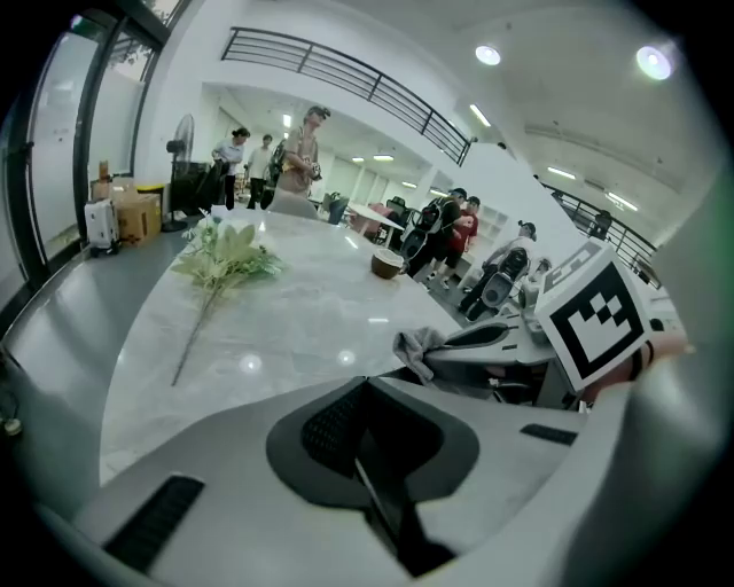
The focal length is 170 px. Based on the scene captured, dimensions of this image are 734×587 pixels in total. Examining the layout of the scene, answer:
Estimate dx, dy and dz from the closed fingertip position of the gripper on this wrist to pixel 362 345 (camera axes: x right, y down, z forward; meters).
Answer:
(-0.011, 0.033, 0.166)

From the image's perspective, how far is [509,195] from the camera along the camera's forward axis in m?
2.743

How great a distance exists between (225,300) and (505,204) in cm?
453.5

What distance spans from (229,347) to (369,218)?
1745 mm

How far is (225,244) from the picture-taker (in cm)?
22.4

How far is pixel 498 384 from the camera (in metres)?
0.114

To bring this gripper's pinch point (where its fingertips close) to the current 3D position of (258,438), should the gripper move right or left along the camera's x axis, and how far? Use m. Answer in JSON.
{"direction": "left", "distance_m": 0.046}

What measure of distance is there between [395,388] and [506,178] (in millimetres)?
4785

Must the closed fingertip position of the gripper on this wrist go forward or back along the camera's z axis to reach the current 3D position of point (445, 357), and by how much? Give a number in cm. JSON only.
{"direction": "forward", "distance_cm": 4.1}

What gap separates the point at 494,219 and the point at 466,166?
1.616 m

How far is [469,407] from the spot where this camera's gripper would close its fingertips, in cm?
6.1

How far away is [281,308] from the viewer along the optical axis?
27.2 centimetres

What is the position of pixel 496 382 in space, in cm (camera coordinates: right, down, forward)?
(10.9, 7.5, 11.5)

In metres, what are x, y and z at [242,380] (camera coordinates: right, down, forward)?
(-0.138, 0.099, 0.159)

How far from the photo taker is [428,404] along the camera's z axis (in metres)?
0.071

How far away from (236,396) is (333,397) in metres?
0.147

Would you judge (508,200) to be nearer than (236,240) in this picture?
No

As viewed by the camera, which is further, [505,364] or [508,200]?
[508,200]

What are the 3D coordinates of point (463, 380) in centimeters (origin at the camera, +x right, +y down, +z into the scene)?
(9.2, 8.2, 13.9)

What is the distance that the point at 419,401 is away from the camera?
73 mm

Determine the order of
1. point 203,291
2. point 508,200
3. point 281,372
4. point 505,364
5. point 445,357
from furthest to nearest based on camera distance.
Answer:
point 508,200
point 203,291
point 281,372
point 445,357
point 505,364

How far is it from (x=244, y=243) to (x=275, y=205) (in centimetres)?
82.6

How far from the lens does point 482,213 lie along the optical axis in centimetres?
324.6

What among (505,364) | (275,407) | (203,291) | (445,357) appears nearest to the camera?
(275,407)

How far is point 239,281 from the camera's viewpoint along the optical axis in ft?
0.905

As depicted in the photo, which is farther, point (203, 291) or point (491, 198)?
point (491, 198)

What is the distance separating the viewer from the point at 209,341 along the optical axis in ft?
0.571
